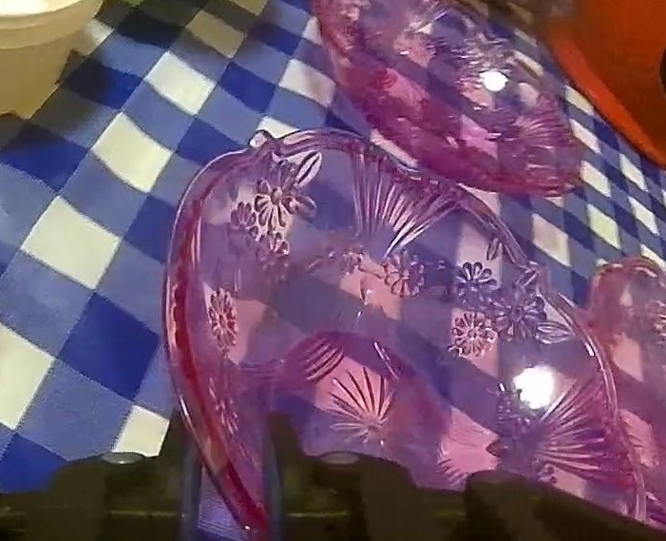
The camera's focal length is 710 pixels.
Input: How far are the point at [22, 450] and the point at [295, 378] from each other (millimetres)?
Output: It's about 87 mm.
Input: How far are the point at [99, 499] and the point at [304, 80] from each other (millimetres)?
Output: It's about 294 mm.
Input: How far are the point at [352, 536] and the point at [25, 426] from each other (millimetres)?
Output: It's about 120 mm.
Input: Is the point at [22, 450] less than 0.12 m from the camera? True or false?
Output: False.
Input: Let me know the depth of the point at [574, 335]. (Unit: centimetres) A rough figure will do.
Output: It's 26 cm away.
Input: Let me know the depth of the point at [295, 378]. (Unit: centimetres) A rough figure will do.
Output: It's roughly 22 cm from the lens.
